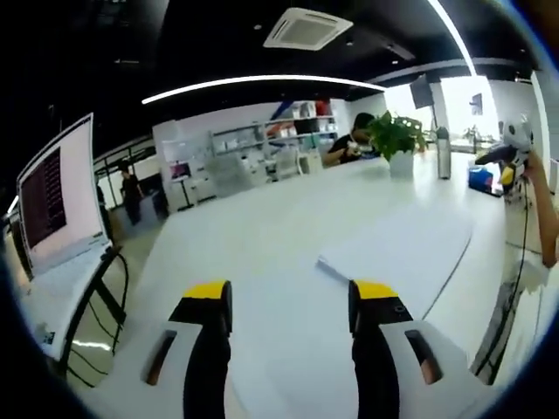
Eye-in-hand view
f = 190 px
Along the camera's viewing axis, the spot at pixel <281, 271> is 33.7 centimeters out.
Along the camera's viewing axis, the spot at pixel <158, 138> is 379.9 centimeters out.
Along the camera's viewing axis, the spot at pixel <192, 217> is 82.8 centimeters out.
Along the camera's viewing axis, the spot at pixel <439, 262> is 23.4 centimeters out.
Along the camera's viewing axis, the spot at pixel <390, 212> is 46.6 centimeters out.
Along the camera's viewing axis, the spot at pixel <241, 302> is 26.9 centimeters out.
